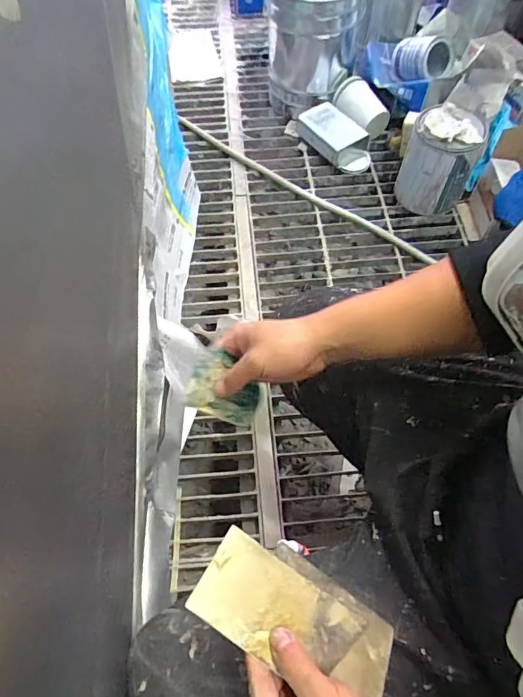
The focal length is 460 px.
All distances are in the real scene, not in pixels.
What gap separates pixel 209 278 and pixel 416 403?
675mm

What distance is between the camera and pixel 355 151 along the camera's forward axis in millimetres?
1213

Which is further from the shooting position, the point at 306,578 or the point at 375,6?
the point at 375,6

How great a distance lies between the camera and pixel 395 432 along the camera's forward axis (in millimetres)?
547

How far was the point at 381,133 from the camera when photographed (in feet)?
4.090

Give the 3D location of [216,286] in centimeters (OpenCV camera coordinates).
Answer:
(-10.7, -14.6, 108.5)

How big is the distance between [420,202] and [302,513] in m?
0.785

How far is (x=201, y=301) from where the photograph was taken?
1062mm

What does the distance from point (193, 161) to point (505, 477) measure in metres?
1.095

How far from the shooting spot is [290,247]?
1.136 metres

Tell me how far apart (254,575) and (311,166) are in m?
1.079

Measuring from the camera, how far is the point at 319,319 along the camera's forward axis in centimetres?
47.4

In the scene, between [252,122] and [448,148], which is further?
[252,122]

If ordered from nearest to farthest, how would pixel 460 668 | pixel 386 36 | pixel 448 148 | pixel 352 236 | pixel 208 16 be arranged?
pixel 460 668 < pixel 448 148 < pixel 352 236 < pixel 386 36 < pixel 208 16

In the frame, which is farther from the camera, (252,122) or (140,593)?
(252,122)

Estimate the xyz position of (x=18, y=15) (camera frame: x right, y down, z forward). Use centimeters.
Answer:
(-17.1, -23.4, 32.4)

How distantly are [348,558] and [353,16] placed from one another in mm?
1154

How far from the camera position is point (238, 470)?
889 mm

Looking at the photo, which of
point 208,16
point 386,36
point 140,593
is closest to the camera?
point 140,593

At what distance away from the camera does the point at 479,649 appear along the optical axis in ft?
1.339

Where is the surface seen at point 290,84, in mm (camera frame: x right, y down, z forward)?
(85, -777, 1356)

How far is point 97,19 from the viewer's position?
55.7 centimetres

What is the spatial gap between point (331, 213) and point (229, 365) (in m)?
0.793
